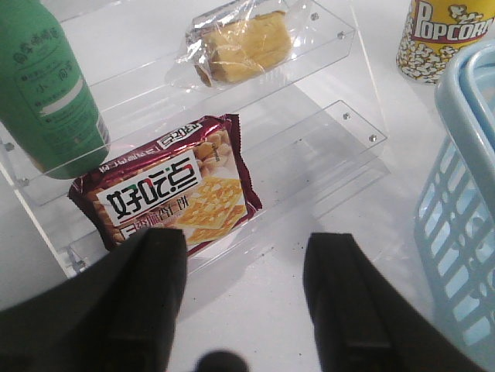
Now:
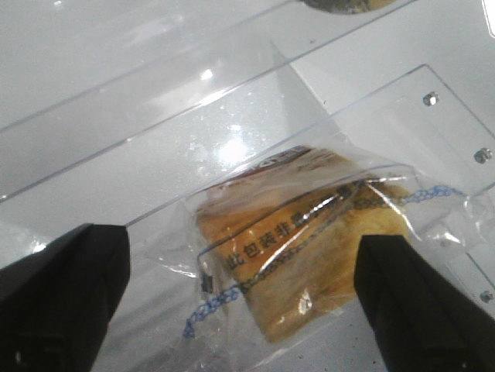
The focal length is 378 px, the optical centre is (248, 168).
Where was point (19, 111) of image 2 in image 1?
hidden
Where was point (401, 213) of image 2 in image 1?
[282, 20]
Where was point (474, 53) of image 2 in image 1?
[369, 29]
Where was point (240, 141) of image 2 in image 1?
hidden
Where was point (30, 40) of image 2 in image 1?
[78, 44]
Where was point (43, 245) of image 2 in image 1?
hidden
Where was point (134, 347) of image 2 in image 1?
hidden
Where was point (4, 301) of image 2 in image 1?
on the gripper
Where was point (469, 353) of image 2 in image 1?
on the gripper
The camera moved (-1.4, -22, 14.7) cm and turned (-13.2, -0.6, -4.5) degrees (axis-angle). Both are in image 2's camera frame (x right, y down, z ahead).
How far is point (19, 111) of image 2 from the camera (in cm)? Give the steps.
Match in image 1: hidden, so can't triangulate
Depth by eye ≈ 37.0 cm
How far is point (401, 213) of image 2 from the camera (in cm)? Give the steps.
Match in image 1: (282, 20)
Lens distortion: small
Without the rotation = (282, 20) rotated by (13.2, 0.6, 4.5) degrees = (307, -89)
Parallax in y = -89 − 213 = -302 px
Pixels from centre = -89 − 168 = -257 px
Depth = (focal length × move down − pixels from centre × move ahead) / parallax = (378 × (-22) − (-257) × 14.7) / (-302) = (-8316 − (-3777.9)) / (-302) = -4538.1 / (-302) = 15.0 cm
